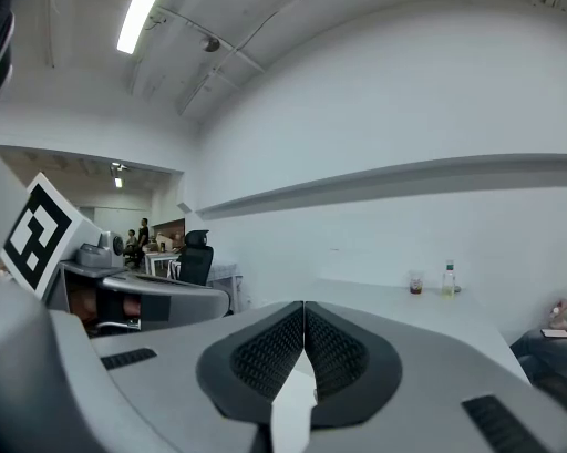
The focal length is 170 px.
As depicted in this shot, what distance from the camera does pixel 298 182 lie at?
1.231 meters

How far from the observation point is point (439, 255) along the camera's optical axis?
72.3 centimetres

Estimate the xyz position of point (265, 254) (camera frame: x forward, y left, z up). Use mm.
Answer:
(1682, 185, -277)

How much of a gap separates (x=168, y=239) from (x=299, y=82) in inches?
140.99

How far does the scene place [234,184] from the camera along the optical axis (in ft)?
5.941

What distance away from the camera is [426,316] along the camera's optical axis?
0.496 m

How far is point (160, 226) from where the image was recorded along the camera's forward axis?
4.811m

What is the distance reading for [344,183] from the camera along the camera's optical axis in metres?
1.133

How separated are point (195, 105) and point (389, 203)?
310.8cm

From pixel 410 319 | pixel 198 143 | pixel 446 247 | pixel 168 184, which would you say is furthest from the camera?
pixel 168 184

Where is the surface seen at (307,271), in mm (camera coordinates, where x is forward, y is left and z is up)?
(1347, -190, -374)

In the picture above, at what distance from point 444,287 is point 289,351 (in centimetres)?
99.4

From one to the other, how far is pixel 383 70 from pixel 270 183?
123.9 cm

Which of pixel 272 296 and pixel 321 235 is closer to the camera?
pixel 321 235

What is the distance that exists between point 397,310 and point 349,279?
49.9cm

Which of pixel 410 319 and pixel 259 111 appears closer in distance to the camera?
pixel 410 319

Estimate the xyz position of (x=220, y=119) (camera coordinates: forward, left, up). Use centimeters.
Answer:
(218.4, 96.2, 156.8)

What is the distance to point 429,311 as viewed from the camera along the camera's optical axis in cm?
51.9

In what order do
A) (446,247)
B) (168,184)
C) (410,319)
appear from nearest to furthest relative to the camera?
(410,319), (446,247), (168,184)

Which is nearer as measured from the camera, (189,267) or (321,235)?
(321,235)

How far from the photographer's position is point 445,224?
701 millimetres

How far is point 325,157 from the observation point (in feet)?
3.545

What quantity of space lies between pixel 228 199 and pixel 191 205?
113.4 cm
